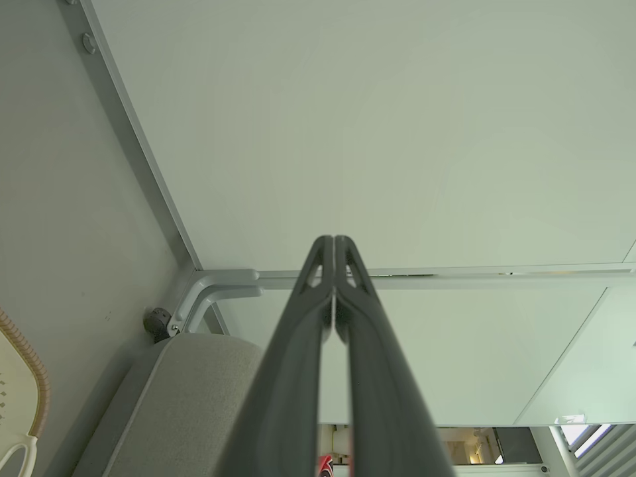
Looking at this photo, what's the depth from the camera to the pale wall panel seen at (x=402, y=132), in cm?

Approximately 61.1 cm.

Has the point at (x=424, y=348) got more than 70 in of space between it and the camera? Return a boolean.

False

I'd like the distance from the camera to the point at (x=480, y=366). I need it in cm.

Depth: 109.4 cm.

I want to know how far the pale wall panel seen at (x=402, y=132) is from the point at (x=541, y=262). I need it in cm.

Best guess: 50.3 cm.

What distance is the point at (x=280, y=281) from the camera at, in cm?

The camera is 90.1 cm from the point at (x=280, y=281).

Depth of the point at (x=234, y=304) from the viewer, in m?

0.966 m.

